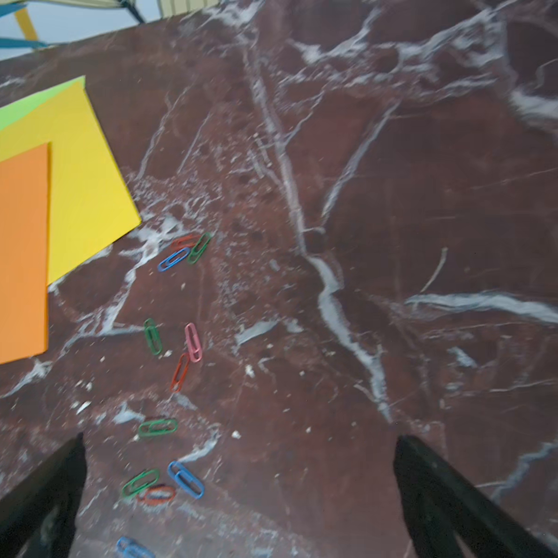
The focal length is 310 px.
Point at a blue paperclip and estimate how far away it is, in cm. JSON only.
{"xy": [183, 477], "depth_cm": 21.5}
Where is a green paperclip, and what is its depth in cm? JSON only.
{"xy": [130, 489], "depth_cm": 22.0}
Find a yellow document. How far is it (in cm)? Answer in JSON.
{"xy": [93, 214], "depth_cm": 30.0}
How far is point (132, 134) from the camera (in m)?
0.321
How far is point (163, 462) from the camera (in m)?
0.220
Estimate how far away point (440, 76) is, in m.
0.261
